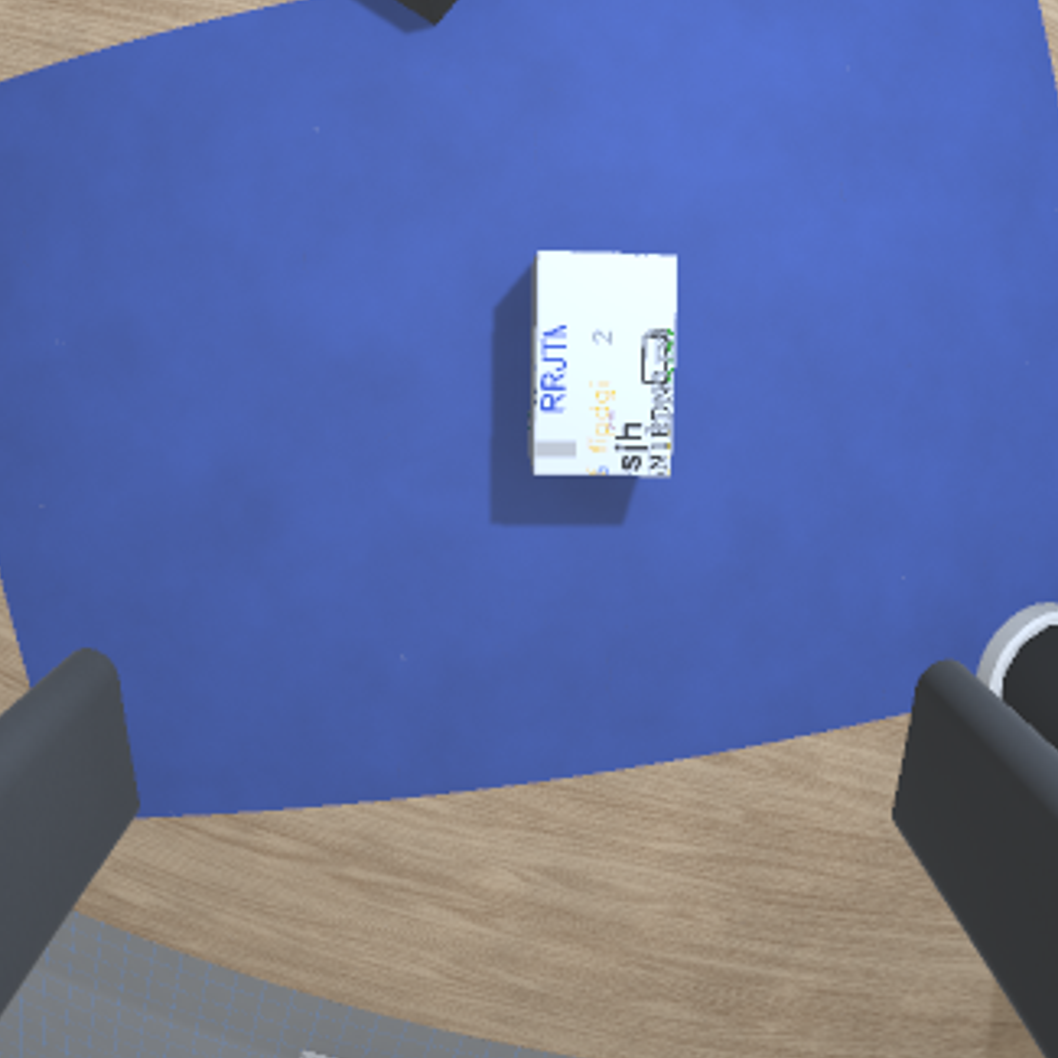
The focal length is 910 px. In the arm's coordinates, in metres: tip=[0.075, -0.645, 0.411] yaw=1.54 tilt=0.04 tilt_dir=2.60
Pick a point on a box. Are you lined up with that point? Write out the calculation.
Box: pixel (603, 362)
Spot straight below the gripper: (506, 420)
Gap right in the image ≈ 0.042 m
Gap up in the image ≈ 0.033 m
Image right, in the arm's axes = (cos(yaw), sin(yaw)) = (cos(1.54), sin(1.54)) = (0.031, 1.000)
Image up, in the arm's axes = (-sin(yaw), cos(yaw)) = (-1.000, 0.031)
Move = gap right × image right + gap up × image up = 0.042 × (0.031, 1.000) + 0.033 × (-1.000, 0.031) = (-0.032, 0.043) m
Target = tip + move = (0.075, -0.645) + (-0.032, 0.043) = (0.043, -0.602) m
Distance to move = √((-0.032)² + 0.043²) = 0.054 m
Lined up (within 0.02 m)? 0.054 ≥ 0.02, so no
